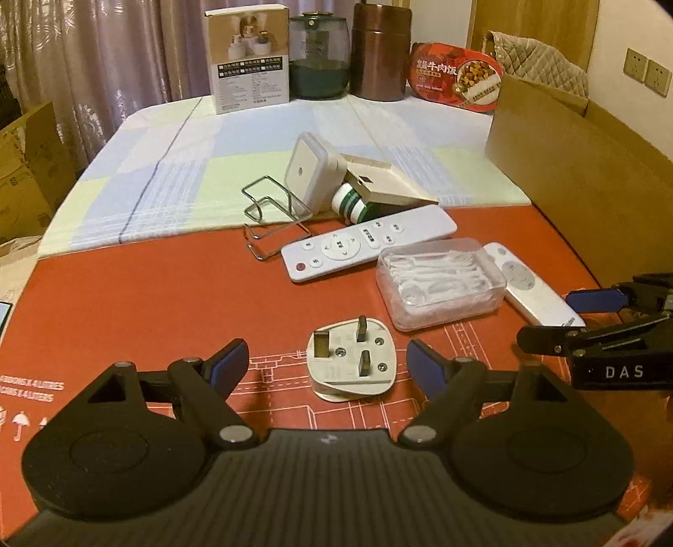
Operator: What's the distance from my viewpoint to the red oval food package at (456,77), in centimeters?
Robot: Roughly 50.2 centimeters.
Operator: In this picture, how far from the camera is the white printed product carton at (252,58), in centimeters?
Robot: 41.6 centimeters, roughly.
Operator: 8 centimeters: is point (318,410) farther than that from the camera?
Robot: Yes.
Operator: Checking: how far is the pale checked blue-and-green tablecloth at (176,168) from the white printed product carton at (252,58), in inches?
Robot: It's about 9.2 inches.
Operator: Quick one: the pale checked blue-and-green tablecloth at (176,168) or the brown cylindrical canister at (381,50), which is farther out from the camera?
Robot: That would be the brown cylindrical canister.
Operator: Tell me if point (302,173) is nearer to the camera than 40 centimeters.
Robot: Yes.
